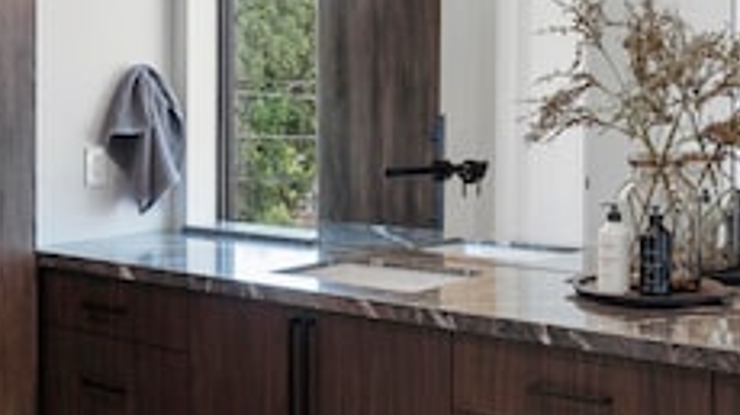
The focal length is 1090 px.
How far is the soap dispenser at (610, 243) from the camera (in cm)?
217.2
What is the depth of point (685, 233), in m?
2.252
